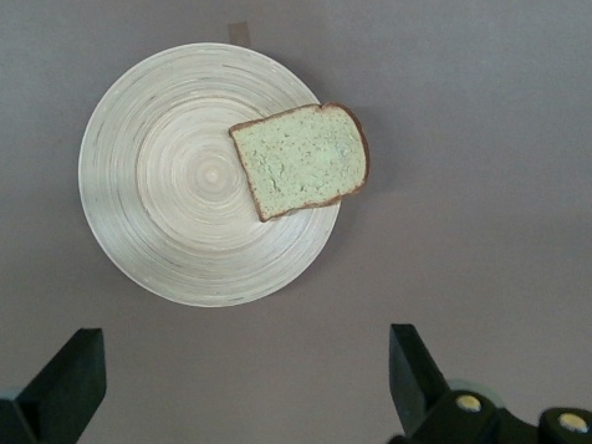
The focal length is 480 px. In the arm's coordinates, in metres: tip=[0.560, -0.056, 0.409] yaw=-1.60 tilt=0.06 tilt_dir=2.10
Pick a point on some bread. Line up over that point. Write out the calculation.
Bread: at (305, 159)
Spot straight below the gripper: (287, 170)
Offset right in the image ≈ 0.020 m
Offset up in the image ≈ 0.013 m
Image right, in the arm's axes = (cos(yaw), sin(yaw)) = (cos(-1.60), sin(-1.60)) = (-0.029, -1.000)
Image up, in the arm's axes = (-sin(yaw), cos(yaw)) = (1.000, -0.029)
Move = offset right × image right + offset up × image up = 0.020 × (-0.029, -1.000) + 0.013 × (1.000, -0.029) = (0.012, -0.020) m
New position = tip + move = (0.560, -0.056) + (0.012, -0.020) = (0.572, -0.076) m
Distance to move = √(0.012² + (-0.020)²) = 0.023 m
Lined up before the move (within 0.02 m)? 0.023 ≥ 0.02, so no
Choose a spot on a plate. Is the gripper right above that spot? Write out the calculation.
Plate: at (164, 190)
Spot straight below the gripper: (287, 170)
Offset right in the image ≈ -0.148 m
Offset up in the image ≈ -0.029 m
Image right, in the arm's axes = (cos(yaw), sin(yaw)) = (cos(-1.60), sin(-1.60)) = (-0.029, -1.000)
Image up, in the arm's axes = (-sin(yaw), cos(yaw)) = (1.000, -0.029)
Move = offset right × image right + offset up × image up = -0.148 × (-0.029, -1.000) + (-0.029) × (1.000, -0.029) = (-0.025, 0.149) m
New position = tip + move = (0.560, -0.056) + (-0.025, 0.149) = (0.535, 0.093) m
Distance to move = √((-0.025)² + 0.149²) = 0.151 m
Lined up (within 0.02 m)? 0.151 ≥ 0.02, so no
